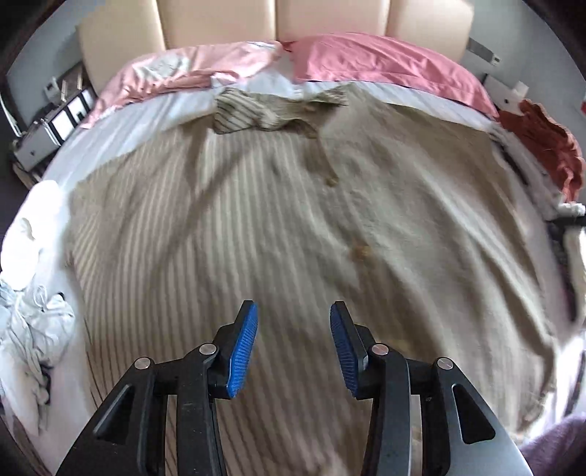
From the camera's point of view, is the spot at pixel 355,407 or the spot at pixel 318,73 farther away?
the spot at pixel 318,73

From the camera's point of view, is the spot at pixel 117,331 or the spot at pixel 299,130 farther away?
the spot at pixel 299,130

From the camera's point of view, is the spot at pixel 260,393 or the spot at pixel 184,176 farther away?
the spot at pixel 184,176

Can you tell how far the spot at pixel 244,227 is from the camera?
~25.4 centimeters

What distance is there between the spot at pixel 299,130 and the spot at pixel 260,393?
~36.6 centimeters

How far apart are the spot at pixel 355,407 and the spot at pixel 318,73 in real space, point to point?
~66.7 centimeters

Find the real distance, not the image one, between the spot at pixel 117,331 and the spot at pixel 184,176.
~23.4 centimeters

